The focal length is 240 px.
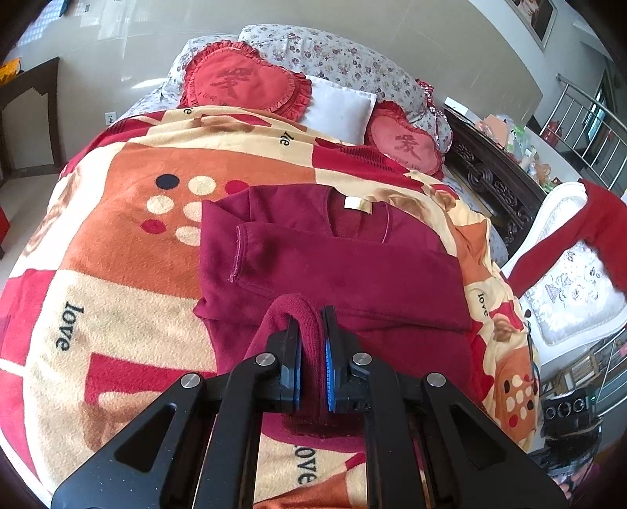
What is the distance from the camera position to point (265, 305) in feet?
0.80

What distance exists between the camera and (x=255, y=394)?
63mm

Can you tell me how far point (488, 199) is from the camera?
1.02 meters

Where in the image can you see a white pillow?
[337, 108]

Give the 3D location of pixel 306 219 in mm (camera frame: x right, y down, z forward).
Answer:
(-5, -50, 323)

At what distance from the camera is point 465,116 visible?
1047 mm

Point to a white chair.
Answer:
(572, 313)

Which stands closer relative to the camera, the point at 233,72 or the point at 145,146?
the point at 145,146

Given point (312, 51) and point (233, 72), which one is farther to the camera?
point (312, 51)

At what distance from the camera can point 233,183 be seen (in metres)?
0.31

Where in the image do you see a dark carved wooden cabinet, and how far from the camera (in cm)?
(494, 184), 94.5 cm

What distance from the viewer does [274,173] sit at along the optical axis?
35.0 cm

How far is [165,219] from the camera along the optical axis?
0.27 m

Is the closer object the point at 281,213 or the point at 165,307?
the point at 165,307

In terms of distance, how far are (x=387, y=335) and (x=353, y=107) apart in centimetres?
79.1

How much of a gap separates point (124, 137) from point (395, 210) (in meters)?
0.50

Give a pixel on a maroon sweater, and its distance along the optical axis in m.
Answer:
[345, 270], 0.297 m

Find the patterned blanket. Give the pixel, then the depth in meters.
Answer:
(118, 274), 0.198 meters

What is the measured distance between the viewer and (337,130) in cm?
72.8

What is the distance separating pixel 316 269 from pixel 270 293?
0.207ft

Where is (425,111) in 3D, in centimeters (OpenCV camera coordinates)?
(56.3, -71.0, 92.1)

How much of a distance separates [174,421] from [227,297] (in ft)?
0.60
